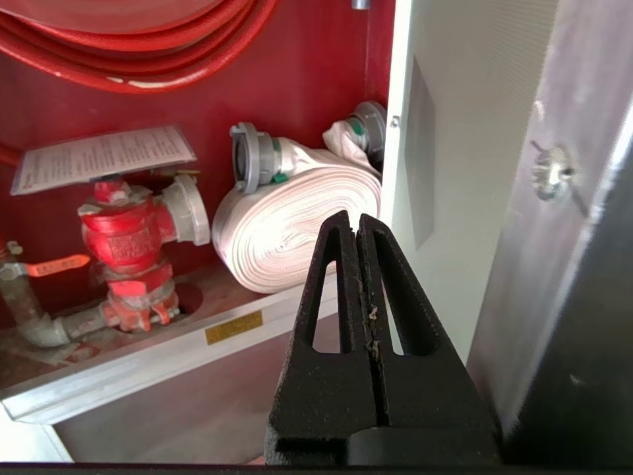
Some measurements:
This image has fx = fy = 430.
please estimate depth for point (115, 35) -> 0.449 metres.
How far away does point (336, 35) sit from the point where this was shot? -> 0.721 metres.
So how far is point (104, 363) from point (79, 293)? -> 0.162 metres.
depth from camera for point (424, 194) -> 0.644 metres.
